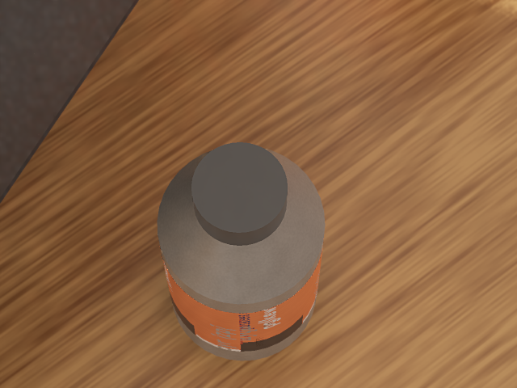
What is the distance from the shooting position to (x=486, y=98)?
1.951ft

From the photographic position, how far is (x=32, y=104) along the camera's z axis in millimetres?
531

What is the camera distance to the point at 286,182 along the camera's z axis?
1.512ft

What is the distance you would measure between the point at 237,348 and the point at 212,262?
0.243 ft

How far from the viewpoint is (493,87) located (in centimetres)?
59.6

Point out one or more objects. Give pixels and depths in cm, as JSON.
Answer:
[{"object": "bottle", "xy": [241, 250], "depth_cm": 47.0}]

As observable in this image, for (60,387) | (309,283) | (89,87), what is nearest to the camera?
(309,283)

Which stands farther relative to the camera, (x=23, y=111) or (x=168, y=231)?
(x=23, y=111)

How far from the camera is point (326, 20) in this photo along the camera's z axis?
0.607m

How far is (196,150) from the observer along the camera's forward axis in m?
0.587

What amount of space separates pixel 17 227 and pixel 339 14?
0.157 meters

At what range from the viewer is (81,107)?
594mm

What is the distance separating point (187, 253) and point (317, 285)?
7.2 centimetres

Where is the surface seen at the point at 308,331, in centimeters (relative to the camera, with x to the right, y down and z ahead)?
(1.9, 5.2, 56.2)

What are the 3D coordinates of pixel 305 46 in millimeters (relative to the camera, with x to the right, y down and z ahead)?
(19, -60, 603)

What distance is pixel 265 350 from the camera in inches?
21.58

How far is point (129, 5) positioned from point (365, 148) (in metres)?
0.111

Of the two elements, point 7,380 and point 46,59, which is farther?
point 7,380
